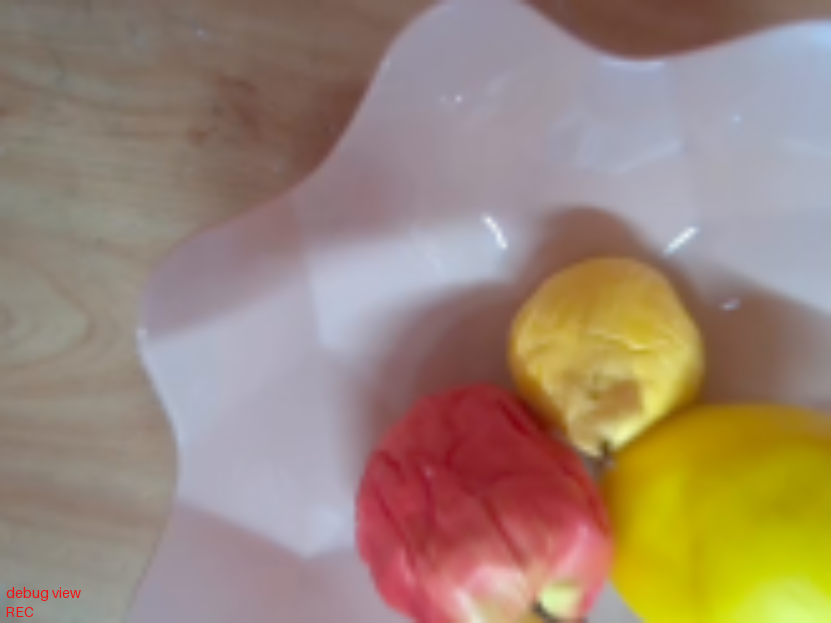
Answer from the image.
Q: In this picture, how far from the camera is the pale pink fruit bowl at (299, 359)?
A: 18.0 cm.
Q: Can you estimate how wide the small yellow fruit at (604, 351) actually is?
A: 5.1 cm.
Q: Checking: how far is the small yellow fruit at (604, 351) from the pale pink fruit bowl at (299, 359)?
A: 9.2 cm.
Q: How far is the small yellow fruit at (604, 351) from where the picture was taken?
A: 15.6 cm.
